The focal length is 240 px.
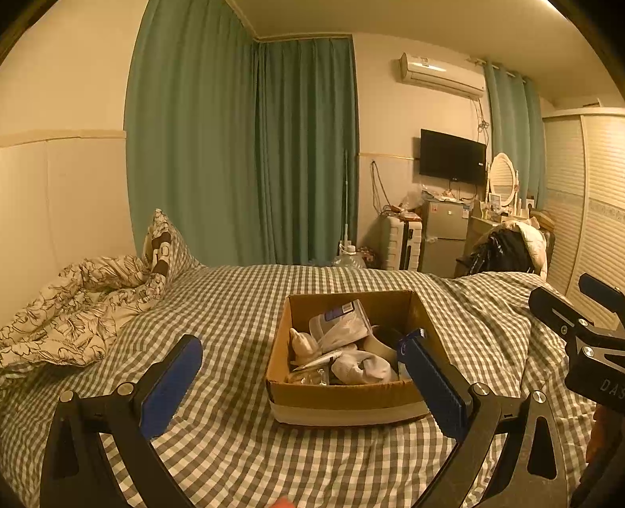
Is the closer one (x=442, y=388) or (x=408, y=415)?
(x=442, y=388)

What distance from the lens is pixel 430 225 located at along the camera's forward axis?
1774 millimetres

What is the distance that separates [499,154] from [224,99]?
2494 millimetres

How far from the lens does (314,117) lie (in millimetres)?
2017

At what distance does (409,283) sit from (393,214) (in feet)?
4.676

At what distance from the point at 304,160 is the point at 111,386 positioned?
87.06 inches

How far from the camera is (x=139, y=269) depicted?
1.786 feet

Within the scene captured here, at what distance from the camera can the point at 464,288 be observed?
0.594 meters

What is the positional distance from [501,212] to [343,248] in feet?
5.306

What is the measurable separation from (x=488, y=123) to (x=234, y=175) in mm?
2518

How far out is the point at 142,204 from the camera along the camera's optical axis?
759 millimetres

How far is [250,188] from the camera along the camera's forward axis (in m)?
2.042

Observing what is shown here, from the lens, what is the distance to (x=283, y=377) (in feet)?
1.037

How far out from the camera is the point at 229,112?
4.787 feet

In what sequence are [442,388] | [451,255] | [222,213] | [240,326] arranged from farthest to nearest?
[451,255], [222,213], [240,326], [442,388]

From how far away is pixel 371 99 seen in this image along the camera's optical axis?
1.906 metres

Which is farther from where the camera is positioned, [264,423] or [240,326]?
[240,326]

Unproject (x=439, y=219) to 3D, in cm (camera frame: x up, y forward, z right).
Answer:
(28.6, 175.8, 101.5)

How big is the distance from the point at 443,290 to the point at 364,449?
49.7 centimetres

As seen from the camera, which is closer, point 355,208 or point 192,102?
point 192,102

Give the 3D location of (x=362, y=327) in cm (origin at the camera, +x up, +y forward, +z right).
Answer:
(-11.6, 37.2, 8.0)

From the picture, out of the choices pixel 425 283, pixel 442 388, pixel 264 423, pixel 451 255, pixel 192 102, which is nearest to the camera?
pixel 442 388

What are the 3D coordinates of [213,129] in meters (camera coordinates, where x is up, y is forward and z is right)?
(0.775, 1.269, -0.596)
